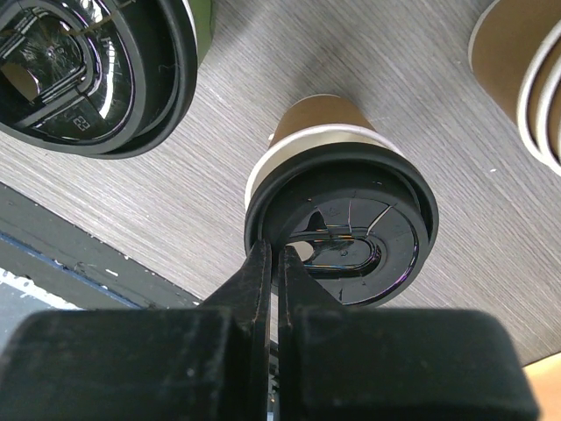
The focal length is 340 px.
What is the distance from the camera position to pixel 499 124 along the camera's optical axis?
244mm

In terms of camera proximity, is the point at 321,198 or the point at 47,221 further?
the point at 47,221

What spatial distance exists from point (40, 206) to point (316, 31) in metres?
0.28

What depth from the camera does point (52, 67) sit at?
11.6cm

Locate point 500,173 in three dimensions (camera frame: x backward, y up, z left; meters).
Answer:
(-0.267, 0.029, -0.172)

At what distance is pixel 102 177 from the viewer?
0.926 ft

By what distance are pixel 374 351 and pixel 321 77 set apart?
0.22 meters

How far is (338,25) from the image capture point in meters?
0.21

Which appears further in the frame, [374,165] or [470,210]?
[470,210]

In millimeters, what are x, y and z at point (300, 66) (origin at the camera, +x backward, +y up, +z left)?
(-227, 95, -12)

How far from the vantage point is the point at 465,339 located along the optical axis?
0.03 metres

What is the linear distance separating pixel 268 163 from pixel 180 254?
20.6 cm

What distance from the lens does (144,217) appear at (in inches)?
12.00

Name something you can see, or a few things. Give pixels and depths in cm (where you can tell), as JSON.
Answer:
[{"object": "lid", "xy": [351, 224], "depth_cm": 13.7}, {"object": "brown cup", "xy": [314, 118]}]

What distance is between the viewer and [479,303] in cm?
35.7

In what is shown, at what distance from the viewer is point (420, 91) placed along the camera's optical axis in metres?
0.23

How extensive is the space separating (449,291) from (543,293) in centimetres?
9.5

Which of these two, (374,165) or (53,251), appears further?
(53,251)
